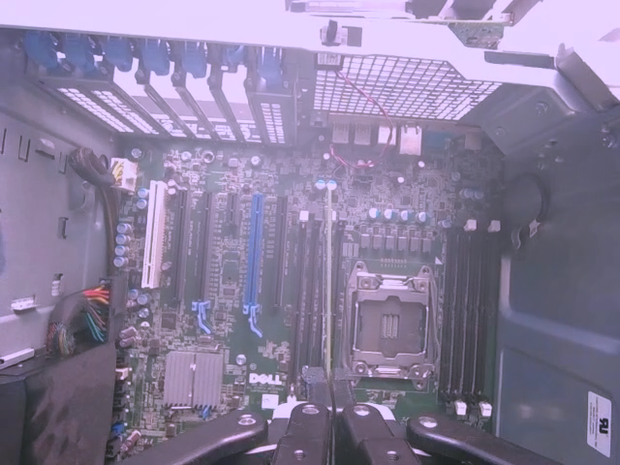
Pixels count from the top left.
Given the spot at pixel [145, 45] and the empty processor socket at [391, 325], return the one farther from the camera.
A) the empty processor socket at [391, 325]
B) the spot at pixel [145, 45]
A
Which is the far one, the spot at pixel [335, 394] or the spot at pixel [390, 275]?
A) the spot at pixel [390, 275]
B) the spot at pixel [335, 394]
A
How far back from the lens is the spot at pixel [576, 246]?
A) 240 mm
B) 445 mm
A
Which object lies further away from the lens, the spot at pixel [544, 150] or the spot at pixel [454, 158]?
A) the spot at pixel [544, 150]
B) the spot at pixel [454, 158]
B
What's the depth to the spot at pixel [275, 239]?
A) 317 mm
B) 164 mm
A
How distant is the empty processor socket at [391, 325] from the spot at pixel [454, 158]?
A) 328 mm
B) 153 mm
B
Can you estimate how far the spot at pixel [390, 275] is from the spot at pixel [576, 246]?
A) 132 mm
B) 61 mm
A
